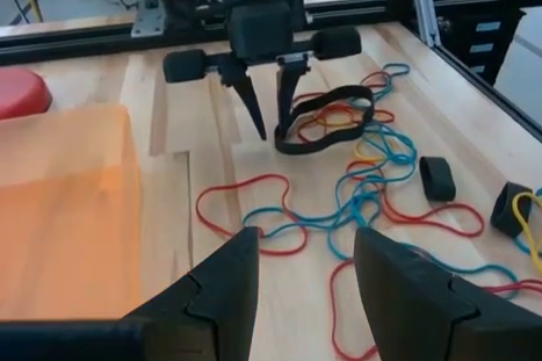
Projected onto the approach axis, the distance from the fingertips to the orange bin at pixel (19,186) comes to 24 centimeters.
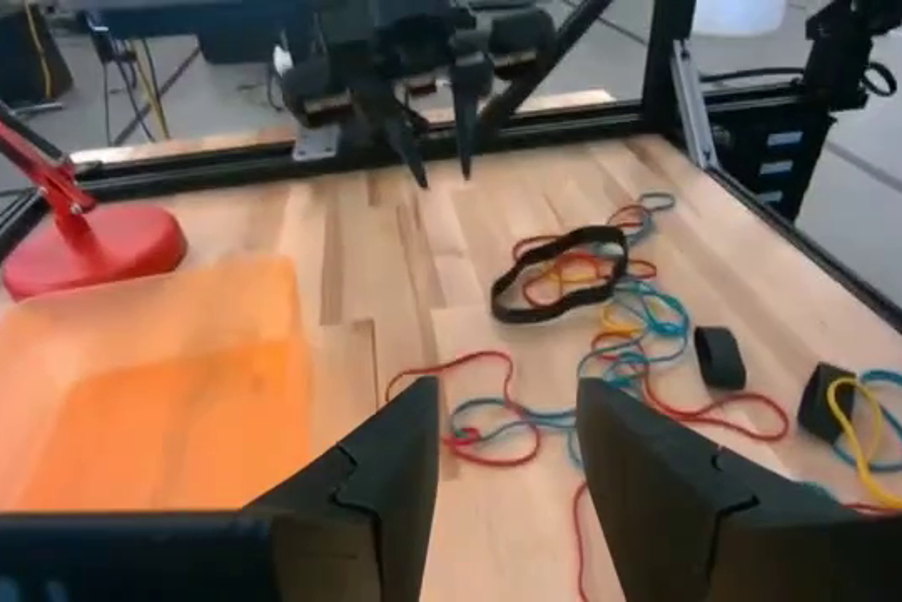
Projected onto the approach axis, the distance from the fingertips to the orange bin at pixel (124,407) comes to 22 centimeters.
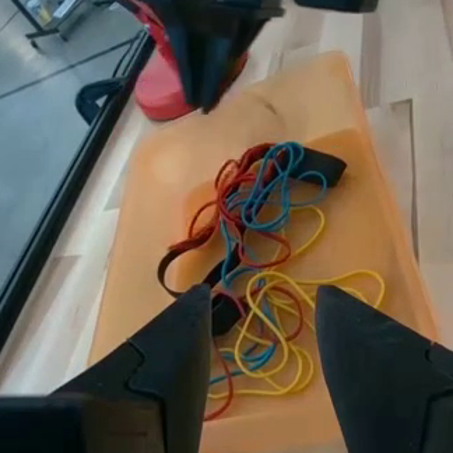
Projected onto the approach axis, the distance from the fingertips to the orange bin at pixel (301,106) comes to 29 centimeters.
